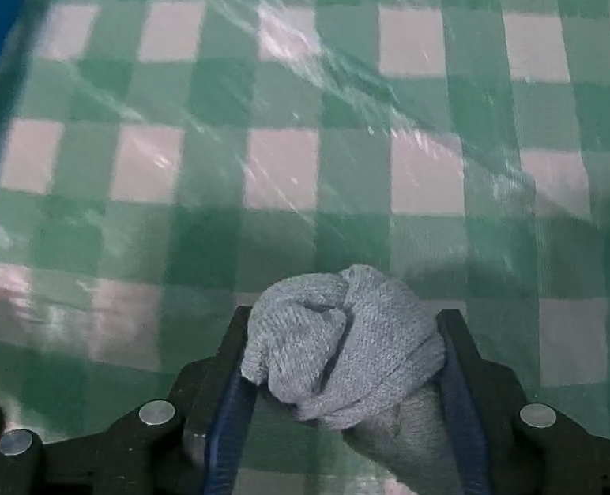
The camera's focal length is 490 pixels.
Question: Locate the balled-up grey knitted sock with one point. Not visible? Then just say 'null'.
Answer: (345, 346)

